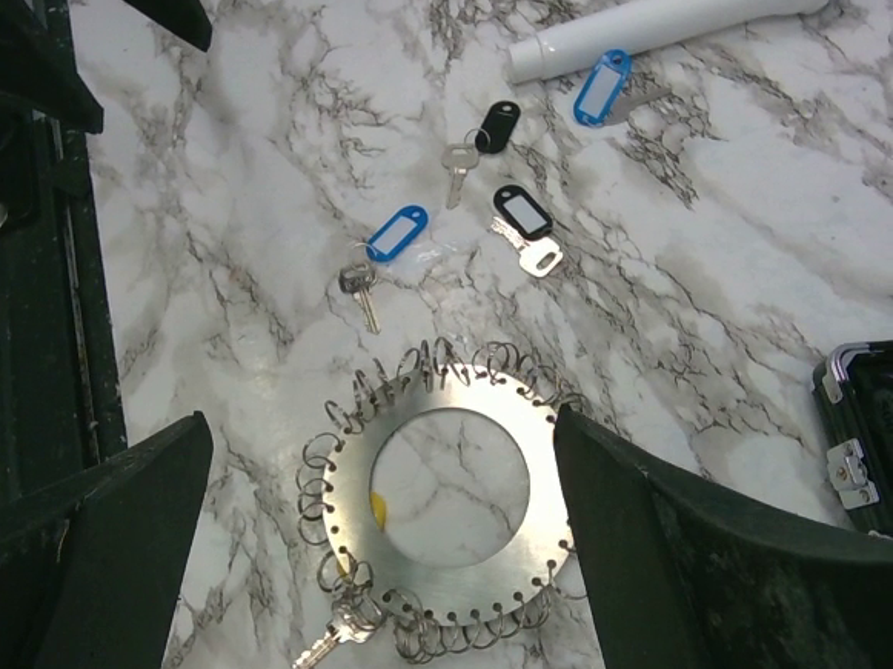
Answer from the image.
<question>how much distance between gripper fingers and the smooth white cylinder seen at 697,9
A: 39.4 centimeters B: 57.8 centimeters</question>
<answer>A</answer>
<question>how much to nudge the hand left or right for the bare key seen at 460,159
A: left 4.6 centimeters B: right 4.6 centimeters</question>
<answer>B</answer>
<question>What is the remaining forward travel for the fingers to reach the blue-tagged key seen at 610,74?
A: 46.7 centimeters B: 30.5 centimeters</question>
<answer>B</answer>
